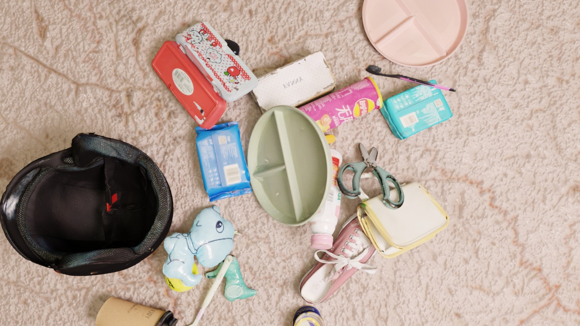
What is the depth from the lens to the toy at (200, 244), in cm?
82.0
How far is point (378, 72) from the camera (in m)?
0.85
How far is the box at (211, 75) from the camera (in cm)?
83.5
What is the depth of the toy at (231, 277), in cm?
84.9
